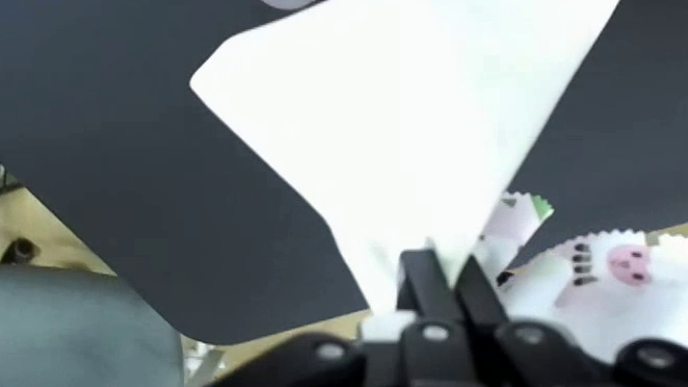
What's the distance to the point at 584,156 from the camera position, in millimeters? 620 mm
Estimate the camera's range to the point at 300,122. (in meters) 0.173 m
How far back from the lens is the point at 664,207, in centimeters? 65.0 cm
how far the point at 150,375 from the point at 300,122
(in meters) 1.370 m
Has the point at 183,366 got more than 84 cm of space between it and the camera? yes
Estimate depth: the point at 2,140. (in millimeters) 666 mm
